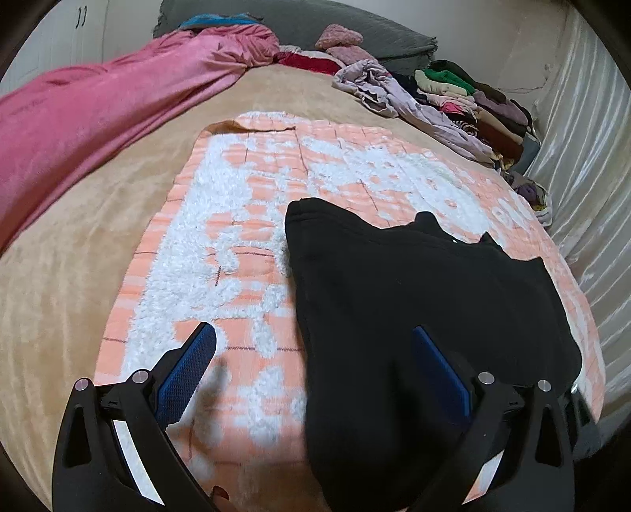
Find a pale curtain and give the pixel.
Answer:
(592,166)

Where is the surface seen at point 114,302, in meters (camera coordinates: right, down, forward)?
(-0.147, 0.032, 0.133)

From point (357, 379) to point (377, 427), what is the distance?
0.031 metres

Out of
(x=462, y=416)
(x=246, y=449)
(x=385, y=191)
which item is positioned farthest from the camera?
(x=385, y=191)

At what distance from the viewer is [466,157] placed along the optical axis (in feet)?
2.170

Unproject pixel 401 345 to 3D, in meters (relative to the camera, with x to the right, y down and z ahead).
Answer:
(0.057, 0.057, 0.144)

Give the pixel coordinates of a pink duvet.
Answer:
(98, 102)

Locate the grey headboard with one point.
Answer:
(299, 23)

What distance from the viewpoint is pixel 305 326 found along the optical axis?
0.146 m

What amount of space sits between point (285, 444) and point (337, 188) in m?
0.268

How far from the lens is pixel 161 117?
13.06 inches

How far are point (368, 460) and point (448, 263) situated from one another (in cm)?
18.0

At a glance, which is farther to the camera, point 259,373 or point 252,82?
point 252,82

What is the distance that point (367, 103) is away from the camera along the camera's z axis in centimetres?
66.6

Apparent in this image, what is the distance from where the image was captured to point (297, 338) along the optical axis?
15.6cm

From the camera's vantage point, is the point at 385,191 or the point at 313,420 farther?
the point at 385,191

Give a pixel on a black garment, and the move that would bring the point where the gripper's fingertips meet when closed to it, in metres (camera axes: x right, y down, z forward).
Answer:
[414, 299], offset (0.075, -0.005, 0.037)

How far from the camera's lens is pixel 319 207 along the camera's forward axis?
0.177 m

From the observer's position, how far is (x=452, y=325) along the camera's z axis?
0.165 meters

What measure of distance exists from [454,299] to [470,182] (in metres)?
0.459

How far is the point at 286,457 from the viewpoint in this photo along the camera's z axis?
0.344 ft
